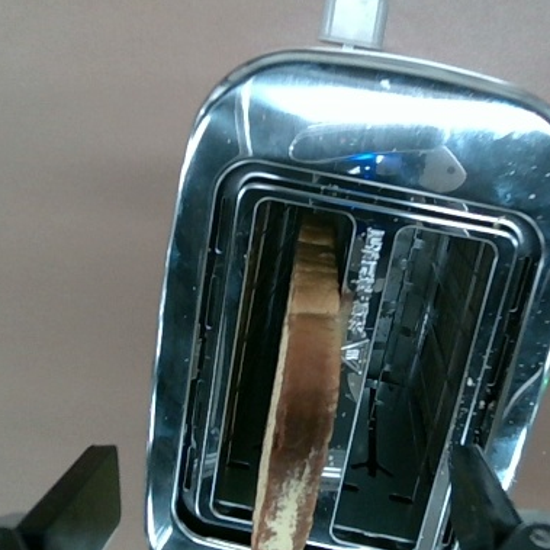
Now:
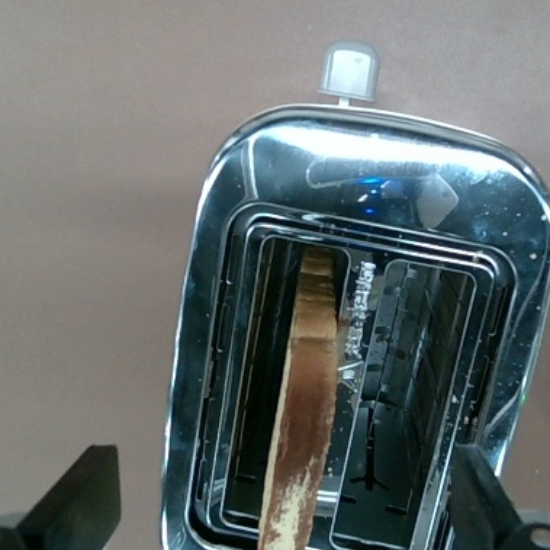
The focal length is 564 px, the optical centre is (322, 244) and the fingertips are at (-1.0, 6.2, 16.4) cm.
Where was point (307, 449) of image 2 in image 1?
[306, 439]
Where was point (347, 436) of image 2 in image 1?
[350, 421]
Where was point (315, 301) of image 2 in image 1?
[315, 272]
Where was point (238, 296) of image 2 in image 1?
[229, 267]
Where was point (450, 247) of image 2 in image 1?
[469, 212]
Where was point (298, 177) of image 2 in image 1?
[296, 131]
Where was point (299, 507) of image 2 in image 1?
[298, 503]
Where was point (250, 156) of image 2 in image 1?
[241, 106]
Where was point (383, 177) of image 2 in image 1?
[394, 131]
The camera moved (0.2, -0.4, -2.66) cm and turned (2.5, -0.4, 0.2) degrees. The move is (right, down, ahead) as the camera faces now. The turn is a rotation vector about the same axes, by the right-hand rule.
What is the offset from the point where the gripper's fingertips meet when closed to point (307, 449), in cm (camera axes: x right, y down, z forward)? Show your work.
In image 1: (306, 439)
Lens distortion: small
Corrected for the turn = (306, 439) rotated by (-2.5, 0.4, -0.2) degrees = (310, 467)
Parallax in y = 467 - 449 = 18 px
Pixels from centre = 467 - 244 = 223 px
Depth = (focal length * move down - pixels from centre * move ahead) / parallax = (564 * (-0.4) - 223 * (-2.66)) / 18 = (-225.6 - (-593.18)) / 18 = 367.58 / 18 = 20.4 cm
Right of the camera = (x - centre x) * depth / focal length = (307 - 322) * 20.4 / 564 = -0.5 cm
Down from the camera = (y - centre y) * depth / focal length = (449 - 244) * 20.4 / 564 = 7.4 cm
Offset = (right, down, depth) - fingertips = (-0.5, 7.4, 20.4) - (-1.0, 6.2, 16.4) = (0.5, 1.2, 4.0) cm
Between the fingers? no
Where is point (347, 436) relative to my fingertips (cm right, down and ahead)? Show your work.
In image 1: (350, 421)
Lens distortion: small, but there's too little parallax to triangulate reliably
Estimated depth: about 24.2 cm
Right of the camera = (x - centre x) * depth / focal length = (347 - 322) * 24.2 / 564 = 1.1 cm
Down from the camera = (y - centre y) * depth / focal length = (436 - 244) * 24.2 / 564 = 8.2 cm
Offset = (right, down, depth) - fingertips = (1.1, 8.2, 24.2) - (-1.0, 6.2, 16.4) = (2.1, 2.0, 7.8) cm
Between the fingers? no
